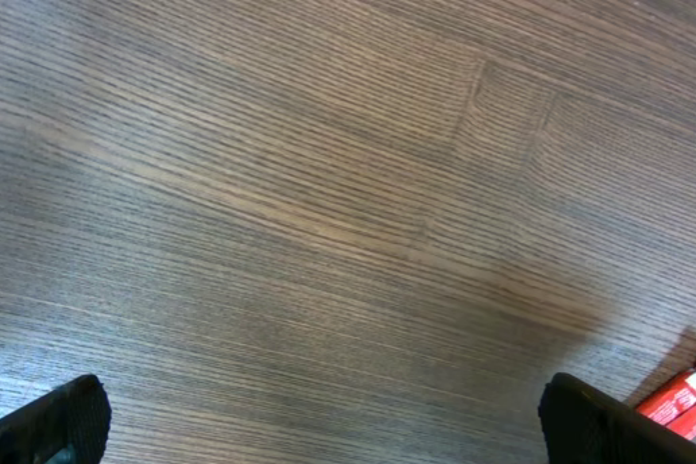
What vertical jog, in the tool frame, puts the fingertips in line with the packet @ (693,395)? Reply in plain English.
The up/down move of the end effector in its own frame that lines it up with the packet @ (693,395) is 9.4cm down.
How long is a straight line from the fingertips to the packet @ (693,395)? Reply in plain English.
Right now, the packet @ (693,395) is 22.9cm from the gripper tips.
